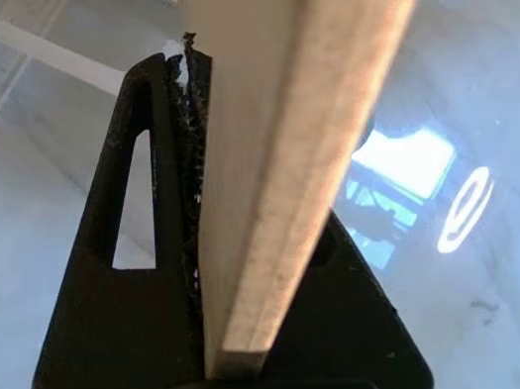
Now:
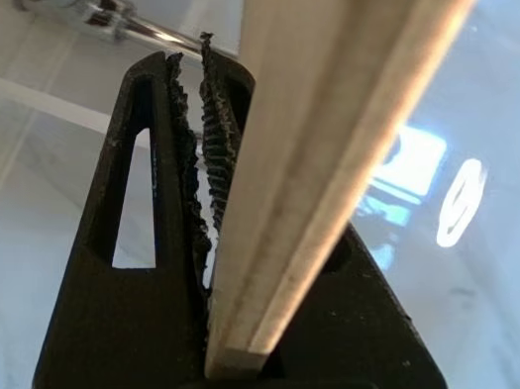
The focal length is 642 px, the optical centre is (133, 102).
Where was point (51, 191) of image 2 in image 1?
[34, 151]
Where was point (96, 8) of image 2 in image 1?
out of view
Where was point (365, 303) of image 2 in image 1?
on the gripper
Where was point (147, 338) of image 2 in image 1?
on the gripper
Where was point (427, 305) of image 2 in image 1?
[442, 316]
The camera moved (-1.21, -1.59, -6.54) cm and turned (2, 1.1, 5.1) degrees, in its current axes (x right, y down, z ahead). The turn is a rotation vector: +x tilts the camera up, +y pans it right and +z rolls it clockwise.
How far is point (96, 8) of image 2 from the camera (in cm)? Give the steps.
Match in image 1: out of view, so can't triangulate
Depth ≈ 60.2 cm
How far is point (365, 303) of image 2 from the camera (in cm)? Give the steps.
Match in image 1: it moves with the camera, so can't triangulate
Depth ≈ 8.2 cm
